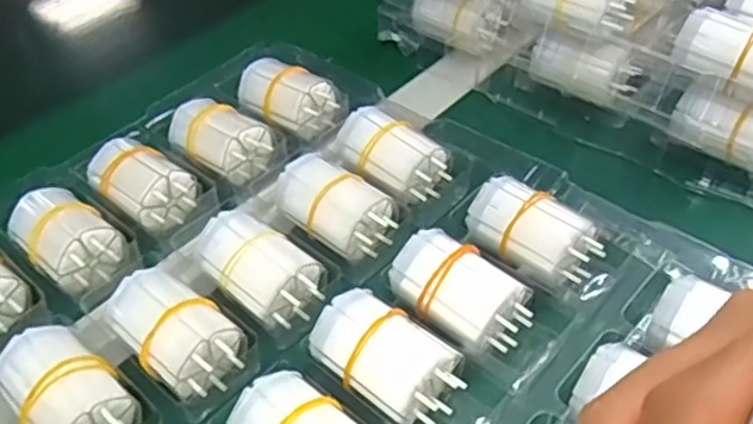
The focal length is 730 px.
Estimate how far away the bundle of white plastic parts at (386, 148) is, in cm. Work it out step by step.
Edges: (340, 128), (439, 196)
True size: about 6.7 cm
Apparent size = sqrt((439 - 340)^2 + (196 - 128)^2) = 120 px
Depth = focal length * true size / apparent size = 730 * 6.7 / 120 = 40.8 cm
